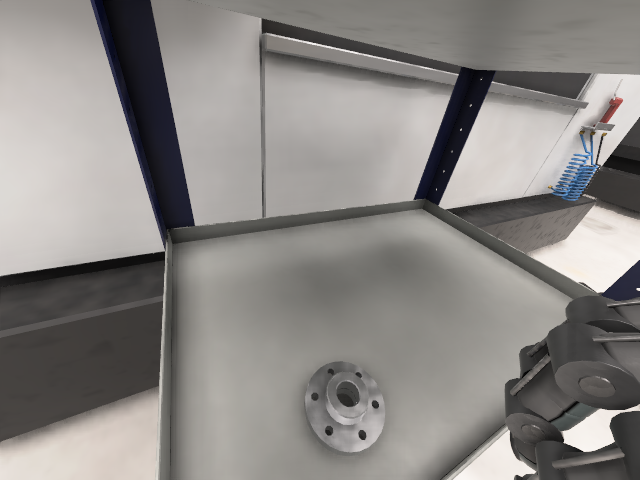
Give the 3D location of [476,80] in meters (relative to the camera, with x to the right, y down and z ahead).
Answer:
(0.339, -0.345, 0.516)

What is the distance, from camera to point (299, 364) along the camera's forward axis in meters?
0.273

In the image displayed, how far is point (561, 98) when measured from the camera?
907 mm

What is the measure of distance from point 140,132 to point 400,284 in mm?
450

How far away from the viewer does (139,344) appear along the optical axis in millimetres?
539

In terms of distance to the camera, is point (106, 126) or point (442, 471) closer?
point (442, 471)

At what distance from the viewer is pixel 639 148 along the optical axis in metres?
2.559

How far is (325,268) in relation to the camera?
418 mm

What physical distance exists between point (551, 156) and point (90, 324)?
5.925 ft

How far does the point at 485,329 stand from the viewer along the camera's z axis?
0.347 metres

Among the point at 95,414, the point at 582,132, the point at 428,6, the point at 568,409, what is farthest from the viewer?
the point at 582,132

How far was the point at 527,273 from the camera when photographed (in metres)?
0.479

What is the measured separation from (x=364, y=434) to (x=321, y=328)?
0.120 metres

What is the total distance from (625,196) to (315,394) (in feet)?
12.218

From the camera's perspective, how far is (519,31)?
221mm

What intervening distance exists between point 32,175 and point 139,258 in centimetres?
23.0

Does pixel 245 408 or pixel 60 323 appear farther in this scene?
pixel 60 323

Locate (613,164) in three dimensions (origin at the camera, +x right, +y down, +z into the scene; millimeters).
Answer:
(3444, -886, 2800)

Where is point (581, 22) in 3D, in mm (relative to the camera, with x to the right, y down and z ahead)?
(197, -164, 180)

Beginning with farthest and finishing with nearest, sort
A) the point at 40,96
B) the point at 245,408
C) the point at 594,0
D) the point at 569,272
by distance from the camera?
the point at 569,272 → the point at 40,96 → the point at 245,408 → the point at 594,0

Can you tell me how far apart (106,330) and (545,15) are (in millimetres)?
759

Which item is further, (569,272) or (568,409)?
(569,272)

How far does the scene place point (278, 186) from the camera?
61.0cm
